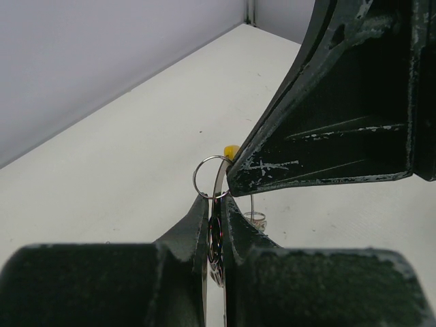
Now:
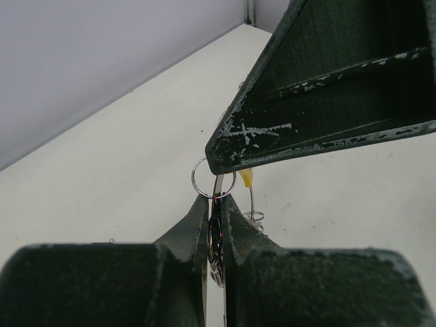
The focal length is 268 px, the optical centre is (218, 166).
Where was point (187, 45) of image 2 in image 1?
[186, 44]
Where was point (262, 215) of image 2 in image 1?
[263, 216]
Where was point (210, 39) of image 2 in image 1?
[210, 38]
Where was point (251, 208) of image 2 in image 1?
[251, 209]
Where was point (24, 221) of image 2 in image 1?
[19, 222]
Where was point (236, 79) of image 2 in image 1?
[235, 79]
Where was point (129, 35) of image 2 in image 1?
[128, 34]
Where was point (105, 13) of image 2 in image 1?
[103, 11]
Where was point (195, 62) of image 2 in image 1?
[194, 62]
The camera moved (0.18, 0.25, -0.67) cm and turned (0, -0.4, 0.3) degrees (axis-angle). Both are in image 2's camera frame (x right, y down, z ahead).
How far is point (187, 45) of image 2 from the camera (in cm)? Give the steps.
Match in image 1: (186, 44)
Lens distortion: small
With the camera's turn undone = (186, 44) rotated by (0, 0.4, -0.3) degrees = (187, 44)
Parallax in y = 44 - 45 = -1 px, too small to triangulate
Depth ≈ 72.4 cm
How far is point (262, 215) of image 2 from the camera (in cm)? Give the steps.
Match in image 1: (263, 216)
Lens distortion: small
With the camera's turn undone = (263, 216) rotated by (0, 0.4, -0.3) degrees = (265, 216)
Parallax in x = 265 - 262 = 3 px, too small to triangulate
Depth ≈ 41.9 cm
